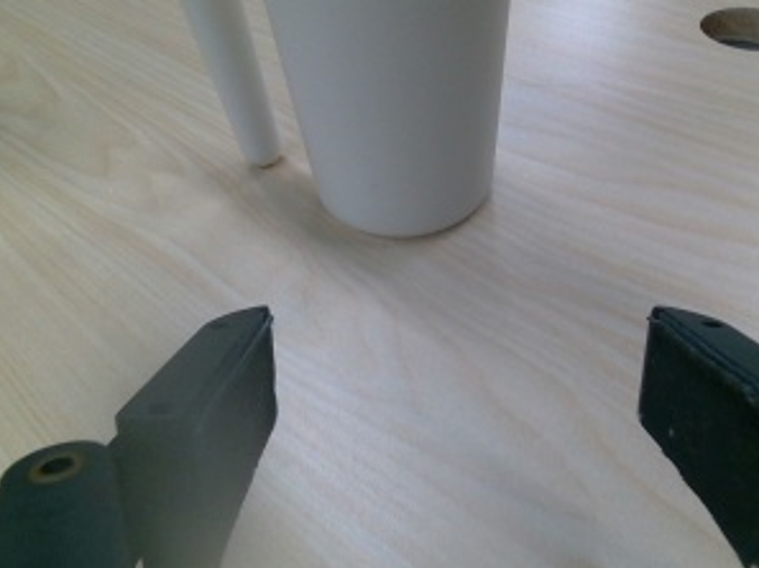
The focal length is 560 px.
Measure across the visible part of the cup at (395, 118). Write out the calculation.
True span ≈ 6.6 cm
Edges: (297, 118), (497, 118)
Span in pixels = 497 - 297 = 200 px
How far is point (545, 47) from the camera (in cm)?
29.4
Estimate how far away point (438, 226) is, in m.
0.20
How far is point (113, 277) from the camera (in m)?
0.21
